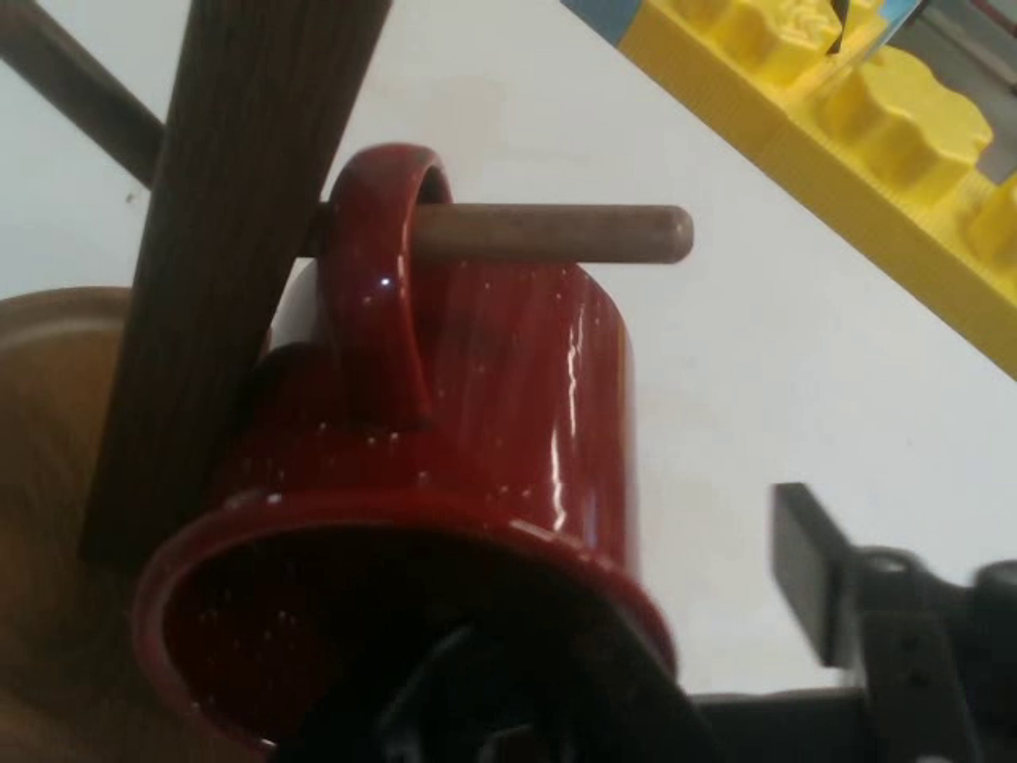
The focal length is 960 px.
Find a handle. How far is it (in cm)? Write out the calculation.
Position in the image: (383, 183)
Edge pixels: (367, 425), (393, 145)
Apparent size = sqrt((393 - 367)**2 + (425 - 145)**2) = 281 px
Actual size ~ 4.9 cm
Distance from the camera = focal length * actual size / apparent size = 960 * 4.9 / 281 = 16.7 cm
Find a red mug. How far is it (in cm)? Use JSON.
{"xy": [461, 409], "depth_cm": 16.4}
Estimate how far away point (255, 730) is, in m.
0.197
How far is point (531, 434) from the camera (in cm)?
16.6
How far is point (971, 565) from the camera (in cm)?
39.6
